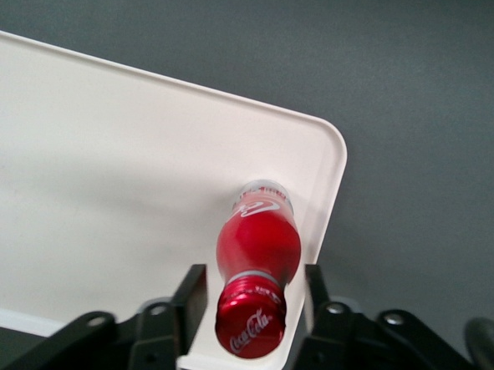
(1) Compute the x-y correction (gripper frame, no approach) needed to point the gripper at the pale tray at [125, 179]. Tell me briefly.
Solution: Shift 12.3 centimeters to the left and 2.7 centimeters up.
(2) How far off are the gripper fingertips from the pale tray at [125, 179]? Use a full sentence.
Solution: Measured at the fingertips, my distance to the pale tray at [125, 179] is 18.8 centimeters.
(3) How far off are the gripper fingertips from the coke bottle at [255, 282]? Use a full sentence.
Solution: Measured at the fingertips, my distance to the coke bottle at [255, 282] is 2.0 centimeters.
